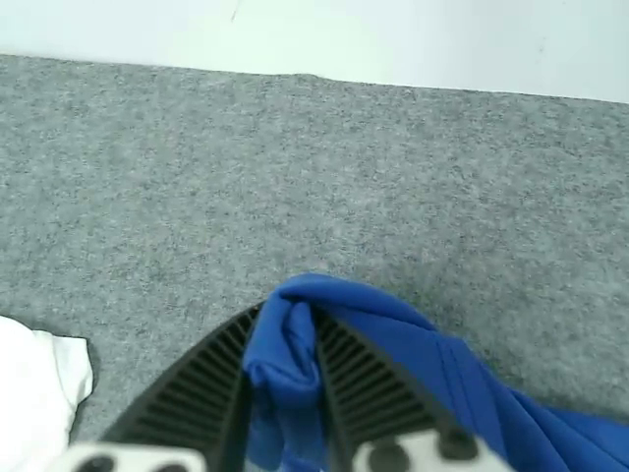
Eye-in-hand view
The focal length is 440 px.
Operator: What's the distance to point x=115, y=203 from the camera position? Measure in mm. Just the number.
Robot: 314
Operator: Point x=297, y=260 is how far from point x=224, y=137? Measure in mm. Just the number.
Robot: 121
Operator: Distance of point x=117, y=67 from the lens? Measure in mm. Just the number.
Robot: 384
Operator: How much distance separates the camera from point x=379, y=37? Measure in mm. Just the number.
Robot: 334
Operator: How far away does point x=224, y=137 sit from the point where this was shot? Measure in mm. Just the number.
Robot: 341
